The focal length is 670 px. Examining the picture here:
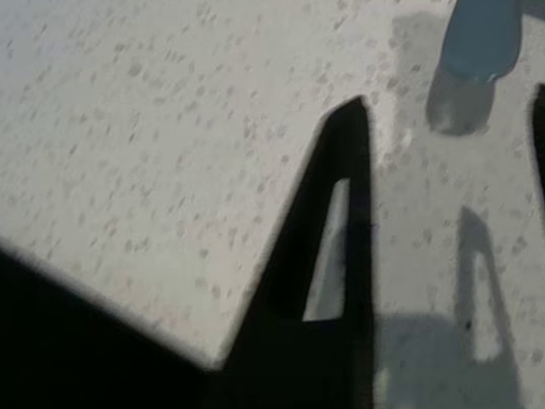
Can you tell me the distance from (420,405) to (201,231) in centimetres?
9.1

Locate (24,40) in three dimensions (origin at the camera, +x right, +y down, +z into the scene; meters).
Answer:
(-0.097, -0.066, 0.280)

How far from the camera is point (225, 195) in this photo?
0.752ft

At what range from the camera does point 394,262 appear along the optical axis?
20.2 centimetres

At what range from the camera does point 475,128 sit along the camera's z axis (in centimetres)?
19.9

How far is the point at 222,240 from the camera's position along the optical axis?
227mm

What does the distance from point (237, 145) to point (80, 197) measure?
0.205ft

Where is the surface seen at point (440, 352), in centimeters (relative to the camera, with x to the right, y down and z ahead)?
(4.9, 4.3, 19.2)

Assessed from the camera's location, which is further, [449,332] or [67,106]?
[67,106]

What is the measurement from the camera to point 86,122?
25.9 centimetres

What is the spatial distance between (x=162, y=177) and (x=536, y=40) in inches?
5.29

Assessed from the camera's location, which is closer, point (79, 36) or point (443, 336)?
point (443, 336)

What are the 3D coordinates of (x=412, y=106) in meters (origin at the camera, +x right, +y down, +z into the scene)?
(0.045, -0.032, 0.209)

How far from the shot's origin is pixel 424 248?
0.199 m

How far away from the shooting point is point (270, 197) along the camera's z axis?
0.223 m

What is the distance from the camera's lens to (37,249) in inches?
10.05

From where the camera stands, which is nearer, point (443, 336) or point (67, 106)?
point (443, 336)

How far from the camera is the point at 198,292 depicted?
8.92 inches

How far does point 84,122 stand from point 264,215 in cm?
8.3

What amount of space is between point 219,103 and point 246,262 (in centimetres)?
5.7

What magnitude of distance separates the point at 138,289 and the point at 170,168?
0.042 metres
